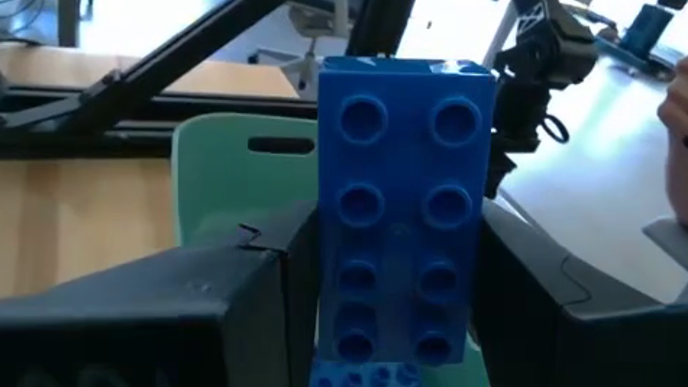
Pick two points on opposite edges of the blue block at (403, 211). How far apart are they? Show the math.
Physical span ~ 3.0 cm
Opposite edges: (319, 209), (478, 213)
Apparent span = sqrt((478 - 319)**2 + (213 - 209)**2) = 159 px
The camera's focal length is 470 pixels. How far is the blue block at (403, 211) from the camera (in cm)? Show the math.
Distance from the camera = focal length * physical span / apparent span = 470 * 3.0 / 159 = 8.9 cm
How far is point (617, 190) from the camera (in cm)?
247.0
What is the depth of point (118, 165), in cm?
33.4
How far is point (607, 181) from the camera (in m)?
2.52
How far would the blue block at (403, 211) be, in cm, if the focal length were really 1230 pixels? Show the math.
Distance from the camera = focal length * physical span / apparent span = 1230 * 3.0 / 159 = 23.2 cm
